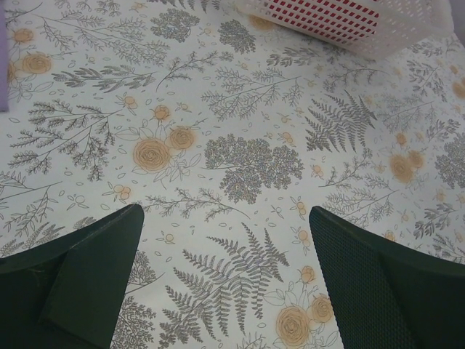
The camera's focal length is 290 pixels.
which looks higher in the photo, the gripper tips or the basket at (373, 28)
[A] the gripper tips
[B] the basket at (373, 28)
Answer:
[B] the basket at (373, 28)
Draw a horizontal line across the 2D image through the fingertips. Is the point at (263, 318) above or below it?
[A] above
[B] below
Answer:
[B] below
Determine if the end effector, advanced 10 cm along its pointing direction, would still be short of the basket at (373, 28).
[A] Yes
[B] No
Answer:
[A] Yes
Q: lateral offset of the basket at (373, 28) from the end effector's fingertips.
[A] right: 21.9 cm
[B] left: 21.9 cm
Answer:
[A] right: 21.9 cm
